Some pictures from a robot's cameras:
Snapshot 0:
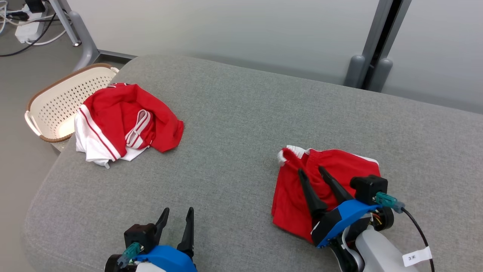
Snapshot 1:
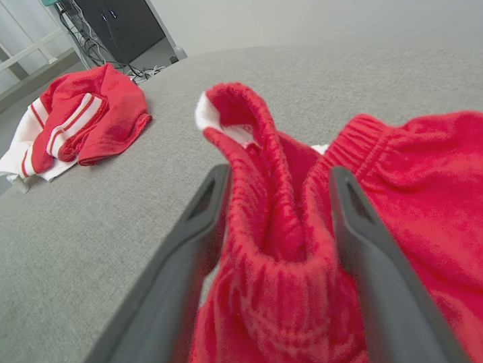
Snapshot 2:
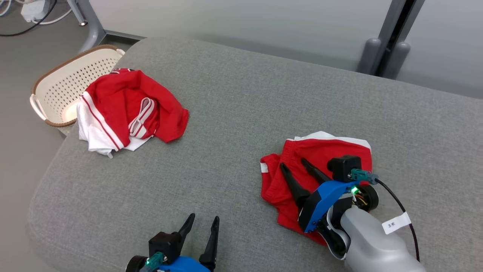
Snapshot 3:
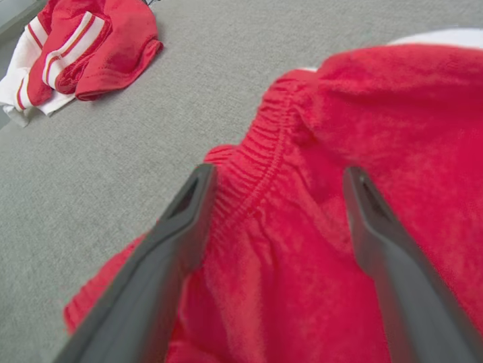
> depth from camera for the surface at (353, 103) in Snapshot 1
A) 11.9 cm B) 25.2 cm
B
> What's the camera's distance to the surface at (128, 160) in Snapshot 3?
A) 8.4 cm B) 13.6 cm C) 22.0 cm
C
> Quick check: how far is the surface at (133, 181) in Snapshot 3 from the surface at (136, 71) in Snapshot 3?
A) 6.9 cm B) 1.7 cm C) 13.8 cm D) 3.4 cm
C
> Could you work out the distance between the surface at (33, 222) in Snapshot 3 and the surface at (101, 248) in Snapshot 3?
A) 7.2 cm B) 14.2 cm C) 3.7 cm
A
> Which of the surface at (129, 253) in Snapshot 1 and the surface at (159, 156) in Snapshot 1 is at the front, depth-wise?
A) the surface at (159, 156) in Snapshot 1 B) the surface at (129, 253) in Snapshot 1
B
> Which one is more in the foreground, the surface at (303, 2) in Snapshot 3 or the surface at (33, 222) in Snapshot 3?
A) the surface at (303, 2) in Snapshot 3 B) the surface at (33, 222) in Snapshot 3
B
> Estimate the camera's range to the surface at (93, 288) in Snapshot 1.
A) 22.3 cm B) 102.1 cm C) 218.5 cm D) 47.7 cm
A
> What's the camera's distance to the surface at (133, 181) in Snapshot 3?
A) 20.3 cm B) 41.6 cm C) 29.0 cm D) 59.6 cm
A
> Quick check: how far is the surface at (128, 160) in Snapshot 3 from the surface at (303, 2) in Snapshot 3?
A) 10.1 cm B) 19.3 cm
B
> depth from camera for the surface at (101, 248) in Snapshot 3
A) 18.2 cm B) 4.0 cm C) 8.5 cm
A
